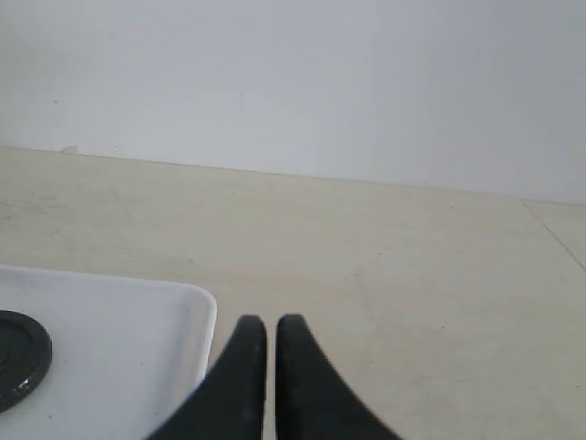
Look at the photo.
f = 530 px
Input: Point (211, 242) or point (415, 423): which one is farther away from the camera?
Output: point (211, 242)
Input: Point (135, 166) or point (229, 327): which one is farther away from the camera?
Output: point (135, 166)
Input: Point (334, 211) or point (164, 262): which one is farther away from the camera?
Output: point (334, 211)
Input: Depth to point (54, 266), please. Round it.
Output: 46 cm
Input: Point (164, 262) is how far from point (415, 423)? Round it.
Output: 25 cm
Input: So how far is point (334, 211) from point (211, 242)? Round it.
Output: 16 cm
